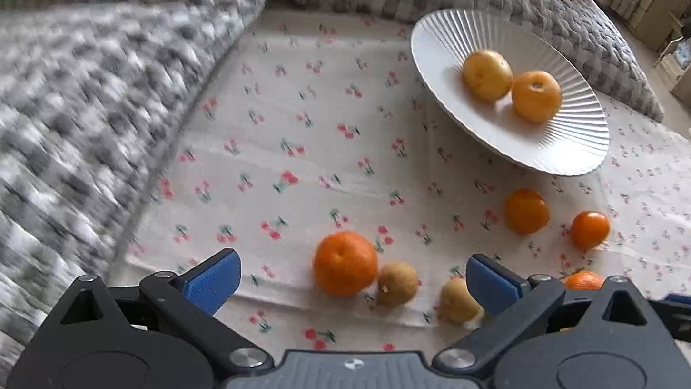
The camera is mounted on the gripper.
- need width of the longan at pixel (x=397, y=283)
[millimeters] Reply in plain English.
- From the image, the width of the longan at pixel (x=397, y=283) is estimated at 24mm.
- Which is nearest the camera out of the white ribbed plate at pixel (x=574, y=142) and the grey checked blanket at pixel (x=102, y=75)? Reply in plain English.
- Looking at the white ribbed plate at pixel (x=574, y=142) and the grey checked blanket at pixel (x=102, y=75), the camera sits closer to the grey checked blanket.
